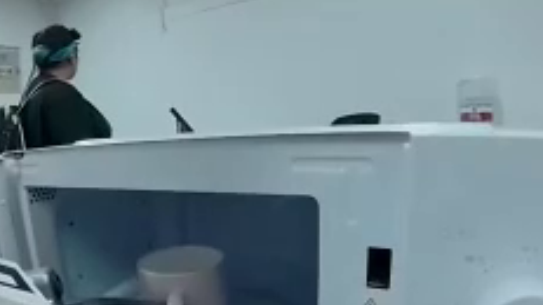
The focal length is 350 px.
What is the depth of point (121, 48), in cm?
332.7
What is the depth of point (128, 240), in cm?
46.9
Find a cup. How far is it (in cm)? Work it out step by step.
Position in the image: (184, 275)
Endpoints: (142, 290), (226, 290)
Size in the image = 226 - 142 = 84 px
Physical size ≈ 7.0 cm
Depth = focal length × physical size / size in the image = 350 × 7.0 / 84 = 29.2 cm
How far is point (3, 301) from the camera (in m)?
0.143
